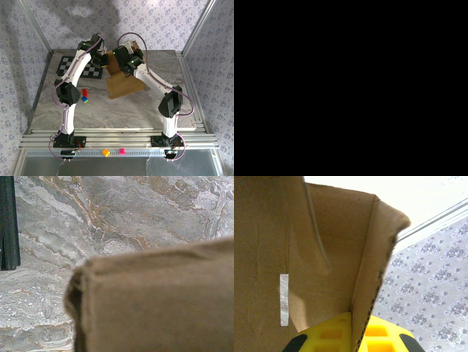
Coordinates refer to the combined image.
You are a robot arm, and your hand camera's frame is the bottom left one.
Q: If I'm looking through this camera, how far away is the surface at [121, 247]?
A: 0.294 m.
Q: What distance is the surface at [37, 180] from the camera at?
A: 0.248 m.
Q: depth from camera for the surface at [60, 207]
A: 0.260 m.
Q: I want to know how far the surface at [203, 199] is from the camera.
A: 0.335 m.
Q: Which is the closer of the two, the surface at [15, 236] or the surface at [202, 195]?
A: The surface at [15, 236].
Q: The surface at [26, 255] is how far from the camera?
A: 0.252 m.
